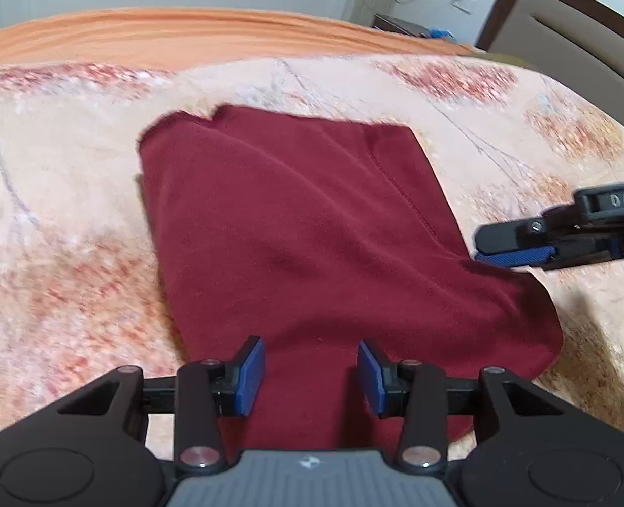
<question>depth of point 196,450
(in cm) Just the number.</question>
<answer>6.1</answer>
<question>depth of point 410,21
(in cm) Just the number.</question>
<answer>210.4</answer>
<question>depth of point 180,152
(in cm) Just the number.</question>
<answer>22.3</answer>
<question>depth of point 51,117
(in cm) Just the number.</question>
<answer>23.5</answer>
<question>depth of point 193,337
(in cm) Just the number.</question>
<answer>17.2</answer>
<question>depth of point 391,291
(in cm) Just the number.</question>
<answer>19.3</answer>
